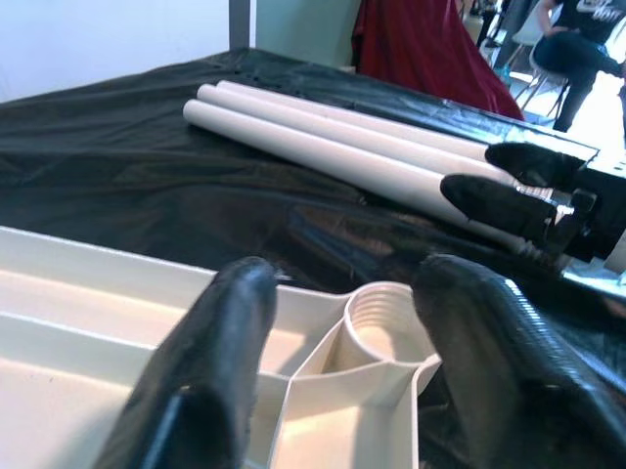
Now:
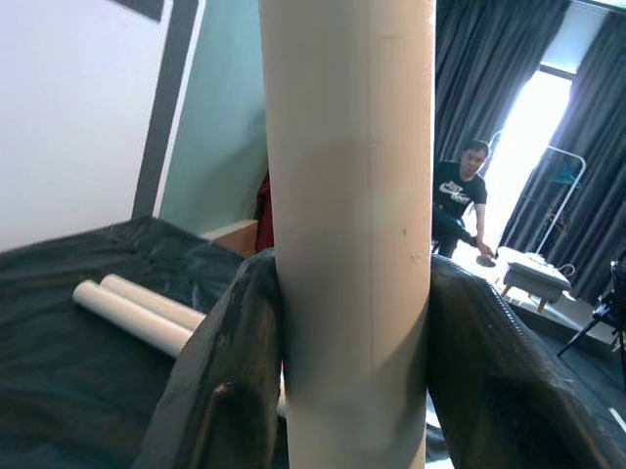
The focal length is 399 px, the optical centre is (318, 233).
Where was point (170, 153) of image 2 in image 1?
out of view
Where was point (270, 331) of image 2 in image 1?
on the gripper
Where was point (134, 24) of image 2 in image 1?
out of view
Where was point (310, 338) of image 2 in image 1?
moved
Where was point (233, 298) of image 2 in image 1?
on the gripper
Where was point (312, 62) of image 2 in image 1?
out of view
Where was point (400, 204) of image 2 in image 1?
out of view
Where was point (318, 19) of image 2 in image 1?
out of view
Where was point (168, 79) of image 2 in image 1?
out of view
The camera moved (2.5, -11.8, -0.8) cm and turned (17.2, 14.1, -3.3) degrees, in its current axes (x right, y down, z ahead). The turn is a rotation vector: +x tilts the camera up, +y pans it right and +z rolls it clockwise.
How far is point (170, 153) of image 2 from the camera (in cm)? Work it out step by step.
Match in image 1: out of view, so can't triangulate
Depth ≈ 94.4 cm
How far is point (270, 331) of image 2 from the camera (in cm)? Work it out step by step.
Match in image 1: it moves with the camera, so can't triangulate
Depth ≈ 7.2 cm
